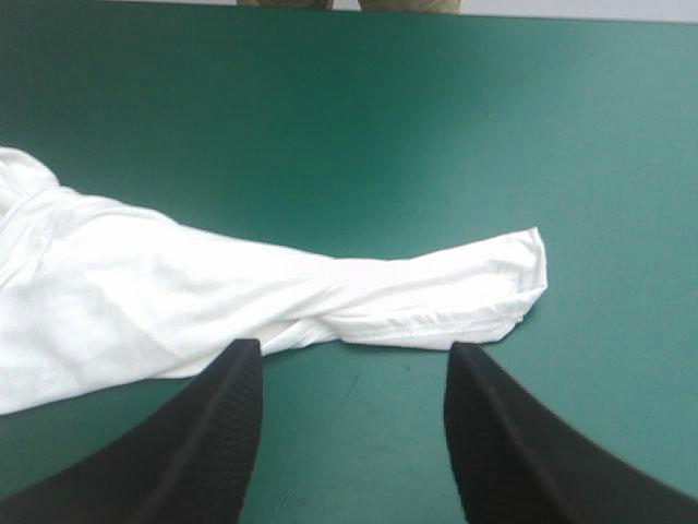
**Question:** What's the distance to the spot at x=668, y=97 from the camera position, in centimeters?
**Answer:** 46.5 centimeters

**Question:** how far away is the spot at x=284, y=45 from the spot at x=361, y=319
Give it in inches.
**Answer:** 13.0 inches

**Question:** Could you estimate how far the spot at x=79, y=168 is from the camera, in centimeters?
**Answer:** 51.2 centimeters

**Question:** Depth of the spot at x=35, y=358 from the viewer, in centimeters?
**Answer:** 41.1 centimeters

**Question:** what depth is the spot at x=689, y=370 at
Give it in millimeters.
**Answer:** 345 millimeters

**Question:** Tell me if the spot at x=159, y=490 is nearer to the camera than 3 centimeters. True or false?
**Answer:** false

